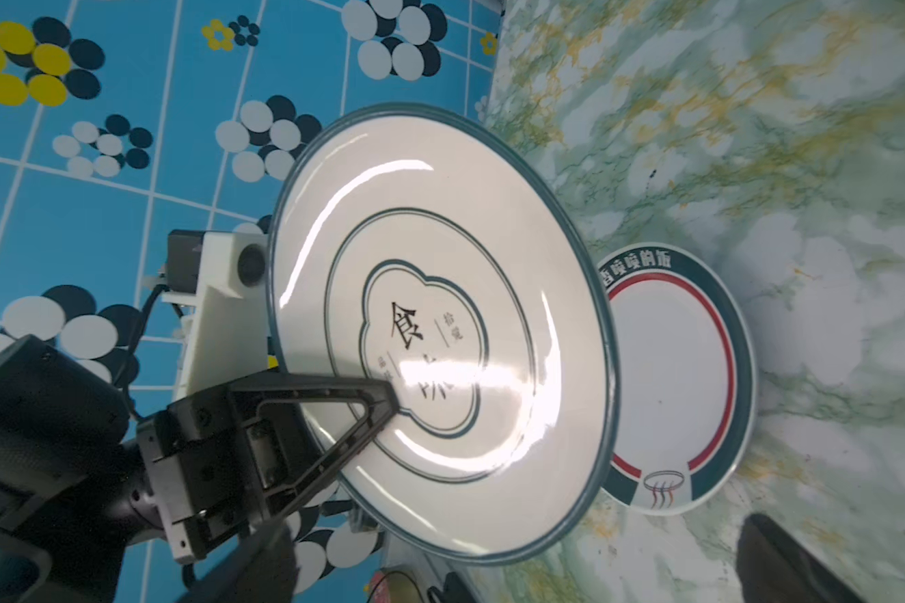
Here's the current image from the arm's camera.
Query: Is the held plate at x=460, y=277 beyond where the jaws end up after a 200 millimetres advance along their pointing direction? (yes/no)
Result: No.
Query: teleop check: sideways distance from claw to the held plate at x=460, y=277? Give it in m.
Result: Left: 0.018 metres.
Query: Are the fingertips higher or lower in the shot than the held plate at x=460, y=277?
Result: Lower.
